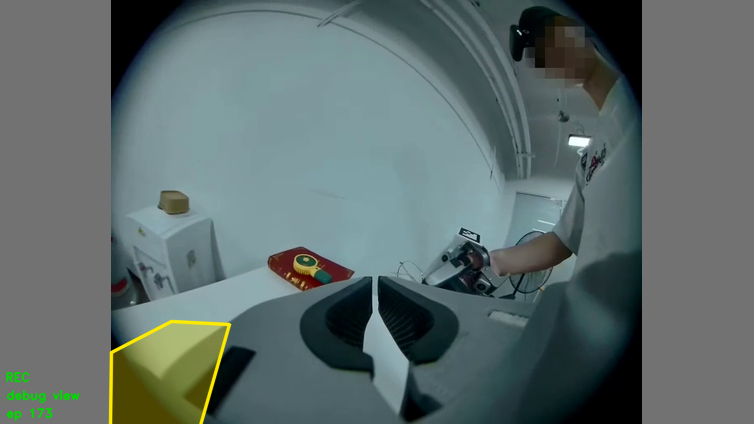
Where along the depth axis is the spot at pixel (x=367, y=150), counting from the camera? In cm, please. 60.9 centimeters
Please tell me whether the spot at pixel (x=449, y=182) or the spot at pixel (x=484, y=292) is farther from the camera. The spot at pixel (x=449, y=182)
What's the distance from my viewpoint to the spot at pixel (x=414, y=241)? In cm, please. 90.0 centimeters
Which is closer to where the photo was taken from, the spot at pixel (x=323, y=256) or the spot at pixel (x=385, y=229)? The spot at pixel (x=323, y=256)
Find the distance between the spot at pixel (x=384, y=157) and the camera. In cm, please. 66.2 centimeters
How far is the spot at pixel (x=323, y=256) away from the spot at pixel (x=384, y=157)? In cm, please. 62.9 centimeters
